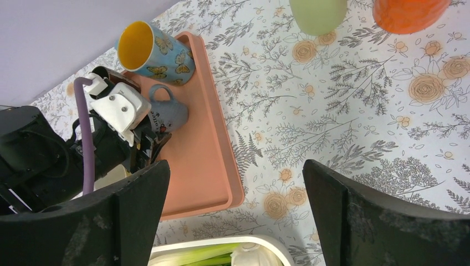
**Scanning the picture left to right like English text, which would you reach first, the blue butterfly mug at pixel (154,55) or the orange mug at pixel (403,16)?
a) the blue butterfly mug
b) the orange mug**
a

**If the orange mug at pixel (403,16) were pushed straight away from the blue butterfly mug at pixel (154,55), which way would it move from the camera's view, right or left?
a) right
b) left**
a

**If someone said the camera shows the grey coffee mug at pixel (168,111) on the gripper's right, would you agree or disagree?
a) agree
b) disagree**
b

